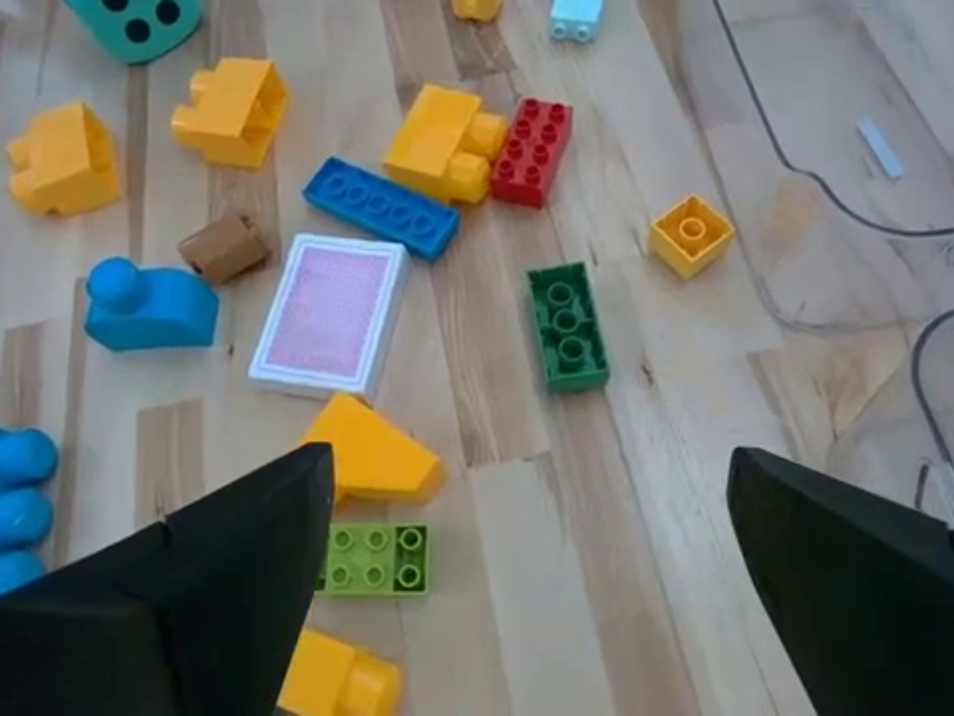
If your gaze crosses the photo side to side and lands on the long blue brick located at x=356, y=195 earlier than the yellow block located at x=64, y=181, which edge is it heading toward, right or left? left
Which should a helper touch first if told to work through the objects from left to right in this photo, the long blue brick located at x=356, y=195 or the green brick located at x=567, y=329? the long blue brick
Which way should the gripper move sideways to back away from the yellow block located at x=64, y=181, right or left, from the camera's view? right
